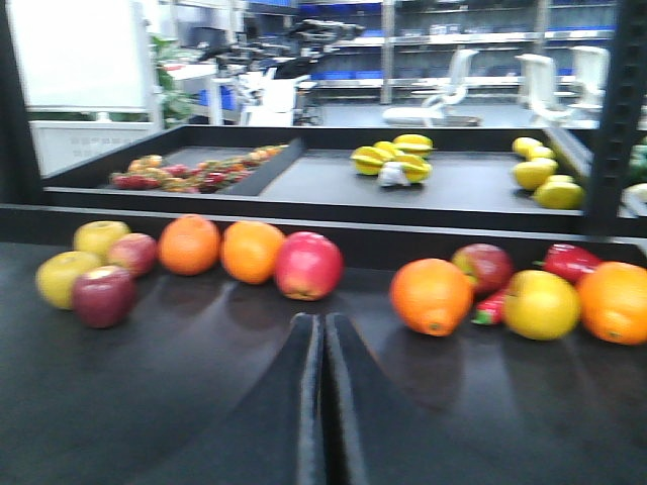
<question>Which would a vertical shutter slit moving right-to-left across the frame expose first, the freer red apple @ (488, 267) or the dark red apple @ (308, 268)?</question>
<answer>the freer red apple</answer>
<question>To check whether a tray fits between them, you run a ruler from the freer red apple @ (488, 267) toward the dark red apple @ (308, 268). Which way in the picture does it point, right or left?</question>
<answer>left</answer>
